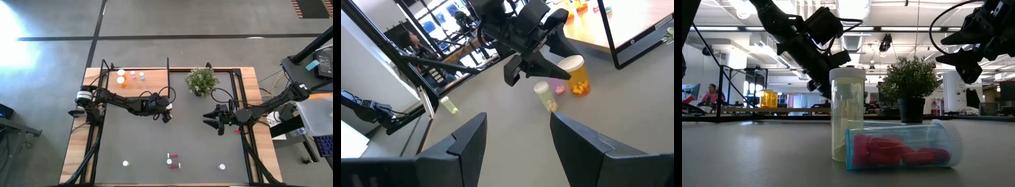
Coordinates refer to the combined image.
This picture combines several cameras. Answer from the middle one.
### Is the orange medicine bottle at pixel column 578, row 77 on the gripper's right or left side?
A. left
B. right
B

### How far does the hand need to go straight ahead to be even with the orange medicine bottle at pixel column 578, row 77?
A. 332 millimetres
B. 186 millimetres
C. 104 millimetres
B

